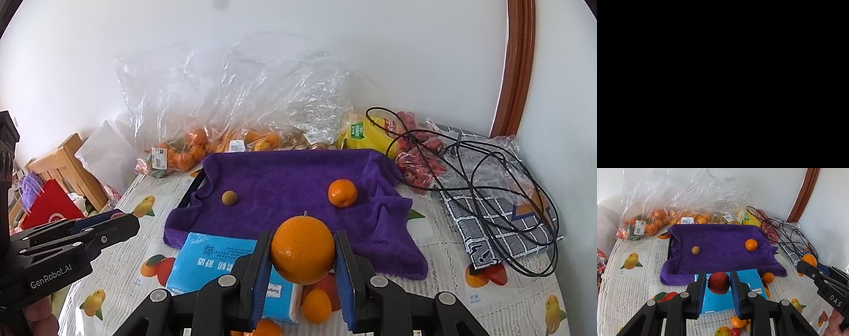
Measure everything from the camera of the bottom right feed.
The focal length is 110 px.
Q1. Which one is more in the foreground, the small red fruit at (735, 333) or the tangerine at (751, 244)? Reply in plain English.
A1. The small red fruit is closest.

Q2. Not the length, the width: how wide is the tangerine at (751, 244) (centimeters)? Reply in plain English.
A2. I'd estimate 4.4 cm.

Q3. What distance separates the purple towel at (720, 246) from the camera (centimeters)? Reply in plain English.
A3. 37.7 cm from the camera.

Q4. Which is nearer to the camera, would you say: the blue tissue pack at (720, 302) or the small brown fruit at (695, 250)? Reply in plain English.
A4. The blue tissue pack, it seems.

